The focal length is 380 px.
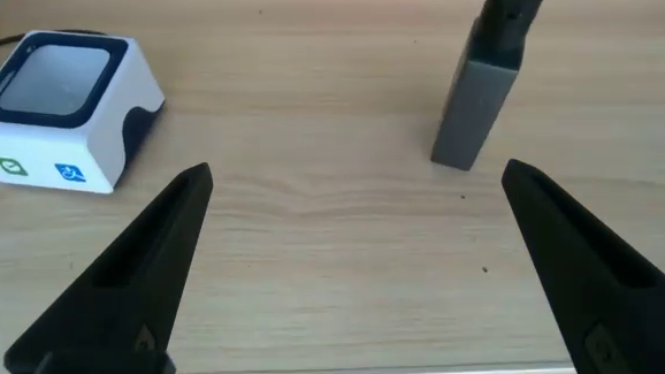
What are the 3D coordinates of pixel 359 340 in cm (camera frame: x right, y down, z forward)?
(1.7, 9.3, 22.7)

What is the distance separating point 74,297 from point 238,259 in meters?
0.183

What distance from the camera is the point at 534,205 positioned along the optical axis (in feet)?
0.339

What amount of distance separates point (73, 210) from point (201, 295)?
118mm

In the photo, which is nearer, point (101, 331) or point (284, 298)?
point (101, 331)

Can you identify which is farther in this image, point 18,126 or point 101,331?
point 18,126

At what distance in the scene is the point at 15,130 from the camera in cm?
23.4

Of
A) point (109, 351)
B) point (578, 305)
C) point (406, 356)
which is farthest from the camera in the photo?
point (406, 356)

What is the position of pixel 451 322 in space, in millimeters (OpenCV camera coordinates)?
(77, 87, 240)

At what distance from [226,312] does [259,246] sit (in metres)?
0.048

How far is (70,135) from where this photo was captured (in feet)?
0.780

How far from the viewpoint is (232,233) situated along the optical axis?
0.262m

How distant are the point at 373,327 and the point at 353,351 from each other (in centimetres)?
1.9

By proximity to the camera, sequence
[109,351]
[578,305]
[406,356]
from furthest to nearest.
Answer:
[406,356] → [578,305] → [109,351]

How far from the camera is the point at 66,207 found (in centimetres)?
26.4

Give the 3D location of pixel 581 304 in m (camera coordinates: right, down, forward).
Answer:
(0.056, 0.026, 0.083)

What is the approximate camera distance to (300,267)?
25.1cm

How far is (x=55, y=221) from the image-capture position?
0.258 meters

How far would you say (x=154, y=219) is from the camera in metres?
0.092

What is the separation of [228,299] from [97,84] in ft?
0.577

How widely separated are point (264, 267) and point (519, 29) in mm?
217

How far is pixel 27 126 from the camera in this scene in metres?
0.236

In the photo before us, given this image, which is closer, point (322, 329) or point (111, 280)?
point (111, 280)
